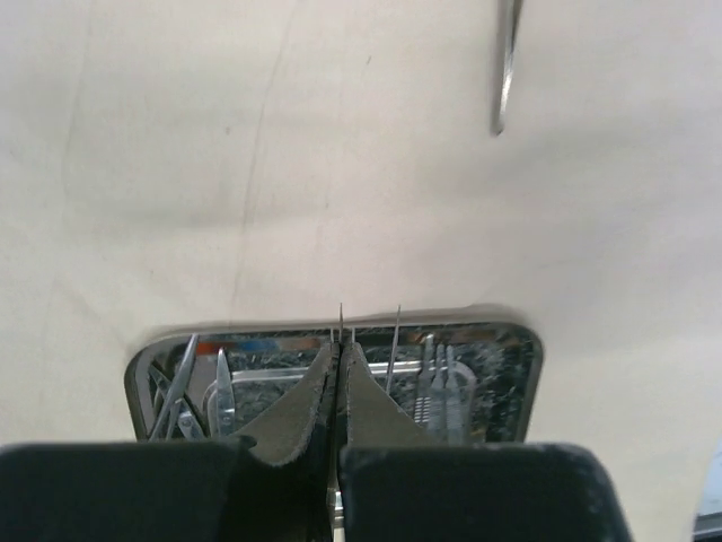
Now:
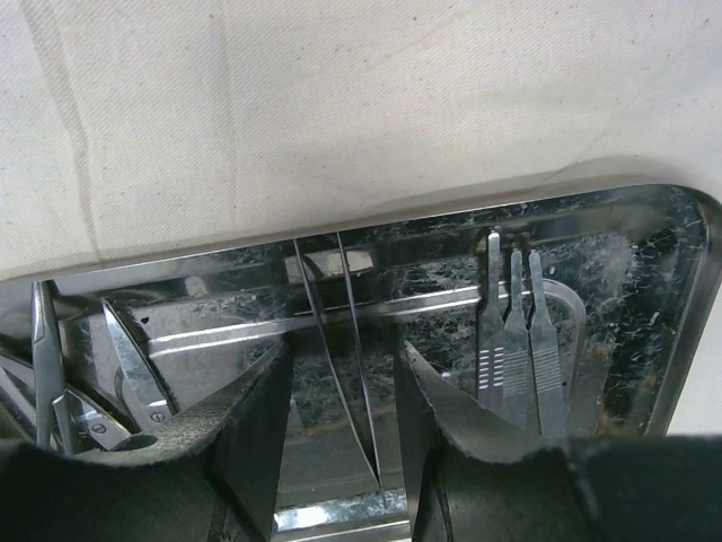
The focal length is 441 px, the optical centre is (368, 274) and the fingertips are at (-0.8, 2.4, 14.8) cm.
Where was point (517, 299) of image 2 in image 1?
[439, 371]
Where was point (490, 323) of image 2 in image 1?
[424, 383]
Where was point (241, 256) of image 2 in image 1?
[301, 333]
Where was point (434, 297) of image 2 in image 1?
[396, 365]
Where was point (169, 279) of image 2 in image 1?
[259, 340]
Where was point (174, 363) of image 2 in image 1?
[244, 387]
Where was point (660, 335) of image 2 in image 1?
[515, 401]
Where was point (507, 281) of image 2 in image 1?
[434, 361]
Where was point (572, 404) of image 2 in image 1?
[467, 439]
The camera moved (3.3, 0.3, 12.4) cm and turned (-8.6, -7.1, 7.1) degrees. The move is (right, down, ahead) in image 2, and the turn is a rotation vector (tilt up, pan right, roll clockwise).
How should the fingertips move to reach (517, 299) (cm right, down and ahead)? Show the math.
In image 1: (439, 371)
Lens distortion: small, but the point shifts too little to triangulate reliably
Estimated depth ≈ 14.8 cm
Right of the camera = (x − centre x) × depth / focal length = (517 − 368) × 14.8 / 441 = 5.0 cm
Down from the camera = (y − centre y) × depth / focal length = (299 − 274) × 14.8 / 441 = 0.8 cm
Offset = (right, down, depth) − fingertips = (5.0, 0.8, 14.8) − (-0.8, 2.4, 14.8) = (5.8, -1.6, 0.0) cm
Between the fingers? no
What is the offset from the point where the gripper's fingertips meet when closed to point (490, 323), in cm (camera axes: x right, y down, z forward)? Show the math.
In image 1: (424, 383)
Lens distortion: small
Without the rotation = (424, 383) rotated by (8.6, 7.1, -7.1) degrees = (488, 306)
Parallax in y = 306 − 323 = -17 px
Pixels from centre = 306 − 274 = 32 px
Depth = (focal length × move down − pixels from centre × move ahead) / parallax = (441 × 0.3 − 32 × 12.4) / (-17) = (132.3 − 396.8) / (-17) = -264.5 / (-17) = 15.6 cm
Right of the camera = (x − centre x) × depth / focal length = (490 − 368) × 15.6 / 441 = 4.3 cm
Down from the camera = (y − centre y) × depth / focal length = (323 − 274) × 15.6 / 441 = 1.7 cm
Offset = (right, down, depth) − fingertips = (4.3, 1.7, 15.6) − (-0.8, 2.4, 14.8) = (5.1, -0.7, 0.8) cm
Between the fingers? no
